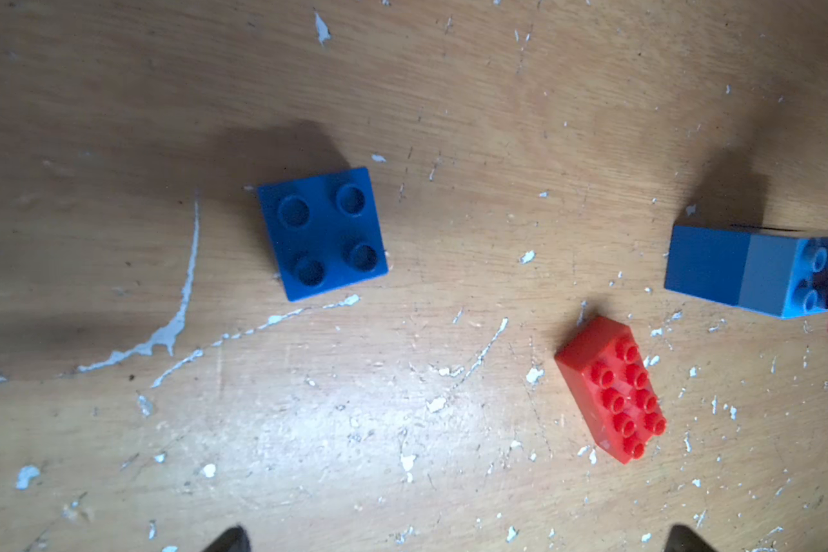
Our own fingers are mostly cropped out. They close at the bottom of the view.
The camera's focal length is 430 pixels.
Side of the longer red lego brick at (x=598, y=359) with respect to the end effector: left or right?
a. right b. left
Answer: a.
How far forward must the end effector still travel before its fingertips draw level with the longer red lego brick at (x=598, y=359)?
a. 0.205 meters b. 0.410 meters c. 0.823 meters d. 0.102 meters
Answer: d.
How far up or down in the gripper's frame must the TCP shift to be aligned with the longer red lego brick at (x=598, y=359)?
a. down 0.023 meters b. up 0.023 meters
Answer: a.
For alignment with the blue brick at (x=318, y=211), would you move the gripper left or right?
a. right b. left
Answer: b.
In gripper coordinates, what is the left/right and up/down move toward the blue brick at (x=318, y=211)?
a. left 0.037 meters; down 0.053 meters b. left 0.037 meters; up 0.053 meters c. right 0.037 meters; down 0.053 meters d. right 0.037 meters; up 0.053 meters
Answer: b.
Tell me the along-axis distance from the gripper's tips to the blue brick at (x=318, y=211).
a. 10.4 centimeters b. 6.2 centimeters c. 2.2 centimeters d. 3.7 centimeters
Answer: b.
